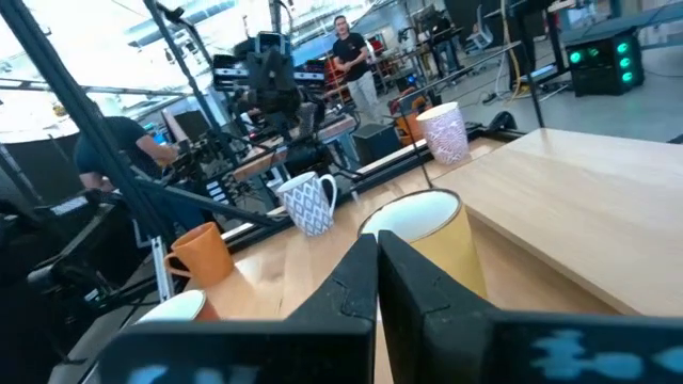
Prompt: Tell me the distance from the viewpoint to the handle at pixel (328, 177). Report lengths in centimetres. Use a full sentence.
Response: The distance between the lens and the handle at pixel (328, 177) is 69.2 cm.

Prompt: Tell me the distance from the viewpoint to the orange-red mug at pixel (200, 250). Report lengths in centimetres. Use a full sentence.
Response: The distance between the lens and the orange-red mug at pixel (200, 250) is 64.8 cm.

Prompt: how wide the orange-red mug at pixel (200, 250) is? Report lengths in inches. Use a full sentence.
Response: The orange-red mug at pixel (200, 250) is roughly 4.9 in across.

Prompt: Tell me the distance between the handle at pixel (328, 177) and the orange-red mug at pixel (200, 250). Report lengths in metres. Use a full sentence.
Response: Measured point to point, the handle at pixel (328, 177) and the orange-red mug at pixel (200, 250) are 0.277 m apart.

